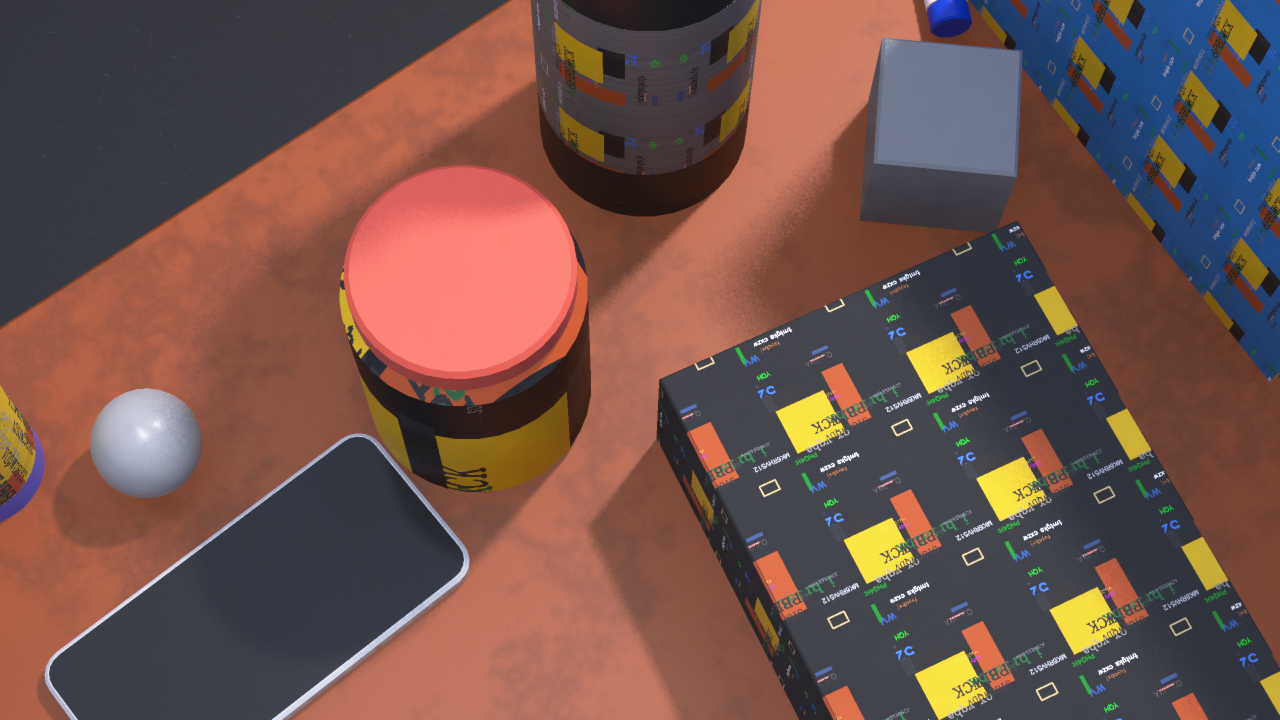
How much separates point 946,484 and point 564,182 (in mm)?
222

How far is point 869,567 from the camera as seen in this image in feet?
2.629

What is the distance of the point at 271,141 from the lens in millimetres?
1627

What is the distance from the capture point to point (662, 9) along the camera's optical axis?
768 millimetres

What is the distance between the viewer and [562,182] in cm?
93.2

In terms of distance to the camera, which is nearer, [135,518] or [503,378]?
[503,378]

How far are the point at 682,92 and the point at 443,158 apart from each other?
0.147m

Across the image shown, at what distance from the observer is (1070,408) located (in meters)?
0.824

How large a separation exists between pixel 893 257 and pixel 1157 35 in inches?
5.83

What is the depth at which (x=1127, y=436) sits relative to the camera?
32.29 inches

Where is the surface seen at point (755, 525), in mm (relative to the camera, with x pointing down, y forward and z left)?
(60, 807, -42)

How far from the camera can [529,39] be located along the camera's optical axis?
956mm

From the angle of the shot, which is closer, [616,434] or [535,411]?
[535,411]

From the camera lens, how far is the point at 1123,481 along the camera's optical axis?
814 mm

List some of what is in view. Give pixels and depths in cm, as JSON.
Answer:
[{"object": "phone", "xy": [270, 600], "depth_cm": 85.7}, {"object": "ball", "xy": [146, 443], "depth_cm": 84.5}]

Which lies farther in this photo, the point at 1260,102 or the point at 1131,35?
the point at 1131,35

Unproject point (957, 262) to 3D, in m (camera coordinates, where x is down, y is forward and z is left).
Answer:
(-0.037, 0.845, -0.121)

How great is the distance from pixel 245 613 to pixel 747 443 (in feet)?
0.679
